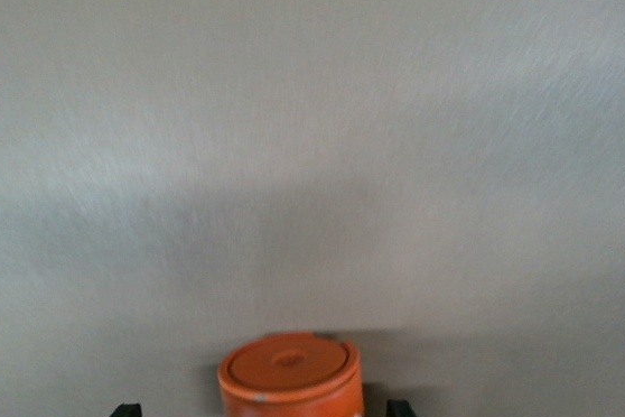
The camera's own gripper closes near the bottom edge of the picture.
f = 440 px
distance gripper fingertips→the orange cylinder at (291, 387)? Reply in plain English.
approx 4.7 centimeters
